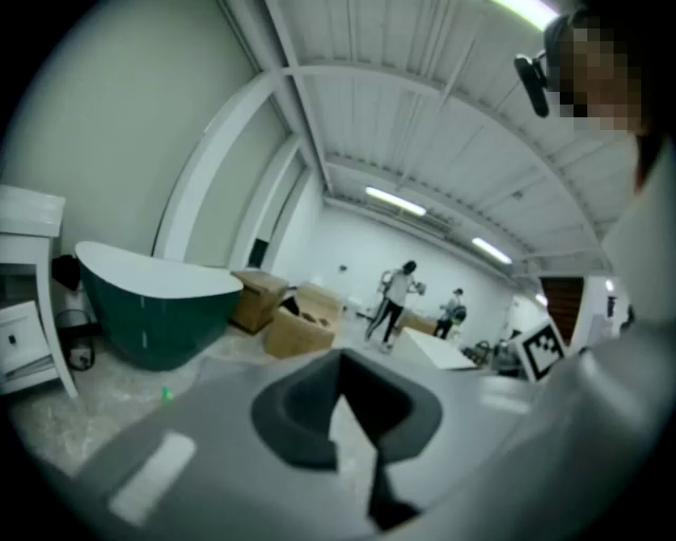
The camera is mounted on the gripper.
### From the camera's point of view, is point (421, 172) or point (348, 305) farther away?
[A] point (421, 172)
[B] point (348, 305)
[B]

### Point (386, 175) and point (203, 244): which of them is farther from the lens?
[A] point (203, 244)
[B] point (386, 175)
[B]

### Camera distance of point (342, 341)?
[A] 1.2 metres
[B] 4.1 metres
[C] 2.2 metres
[C]

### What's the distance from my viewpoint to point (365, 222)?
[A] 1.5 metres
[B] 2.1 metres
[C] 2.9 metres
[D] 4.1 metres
[D]

